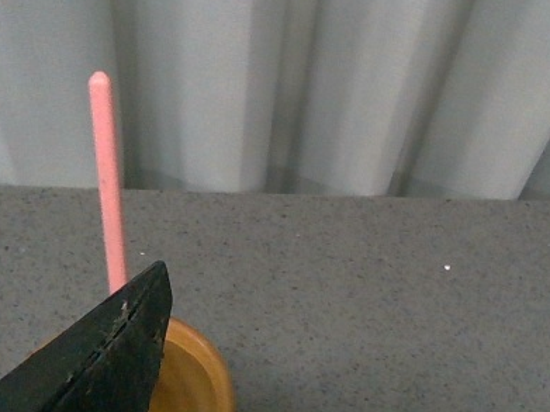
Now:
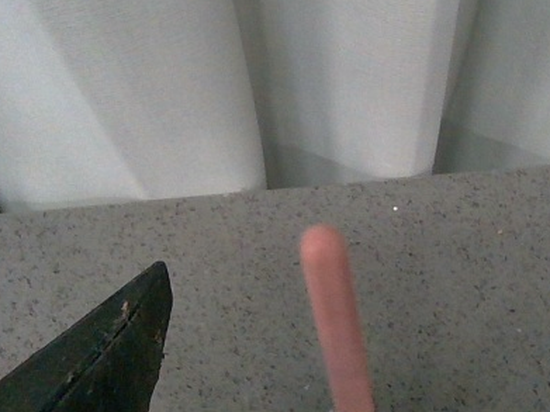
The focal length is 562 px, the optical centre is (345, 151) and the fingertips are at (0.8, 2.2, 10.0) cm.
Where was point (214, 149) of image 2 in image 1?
[82, 143]
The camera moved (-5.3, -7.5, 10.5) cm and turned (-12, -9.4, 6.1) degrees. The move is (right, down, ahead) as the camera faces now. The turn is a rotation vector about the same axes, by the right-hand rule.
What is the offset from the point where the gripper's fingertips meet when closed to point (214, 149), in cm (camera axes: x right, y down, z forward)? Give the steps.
Same point in image 1: (82, 143)
Lens distortion: small
Corrected for the turn = (82, 143) rotated by (12, 9.4, -6.1) degrees = (178, 50)
Disparity in y = 50 - 149 = -99 px
Pixels from centre = 50 - 151 = -101 px
Depth = (focal length * move down - pixels from centre * move ahead) / disparity = (562 * (-7.5) - (-101) * 10.5) / (-99) = (-4215 - (-1060.5)) / (-99) = -3154.5 / (-99) = 31.9 cm
Right of the camera = (x - centre x) * depth / focal length = (214 - 345) * 31.9 / 562 = -7.4 cm
Down from the camera = (y - centre y) * depth / focal length = (149 - 151) * 31.9 / 562 = -0.1 cm
Offset = (right, down, depth) - fingertips = (-7.4, -0.1, 31.9) - (0.8, 2.2, 10.0) = (-8.2, -2.3, 21.9) cm
Between the fingers? no
